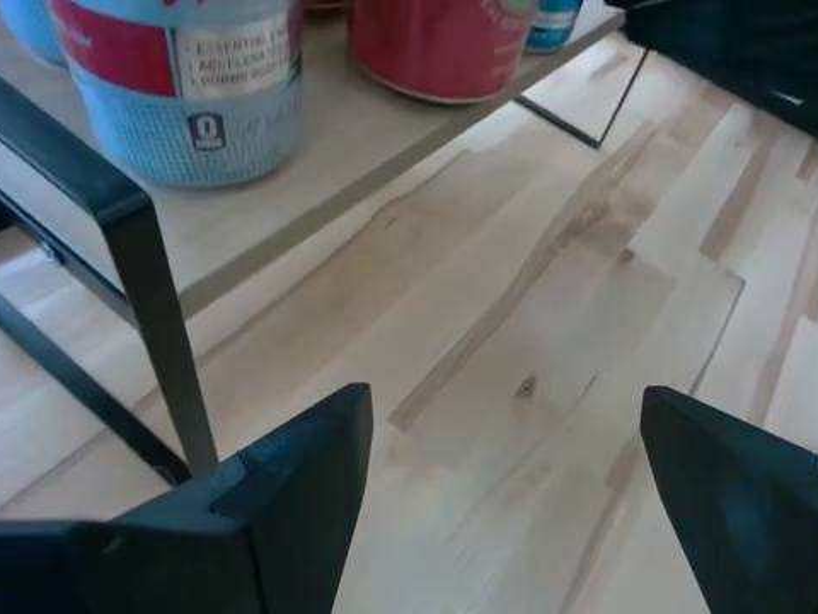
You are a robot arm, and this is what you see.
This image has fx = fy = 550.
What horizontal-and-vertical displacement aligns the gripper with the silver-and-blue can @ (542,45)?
27 millimeters to the right; 84 millimeters up.
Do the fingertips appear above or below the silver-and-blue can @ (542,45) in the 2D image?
Below.
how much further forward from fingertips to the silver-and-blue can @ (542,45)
About 176 millimeters.
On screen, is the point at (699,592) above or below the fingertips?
Below.
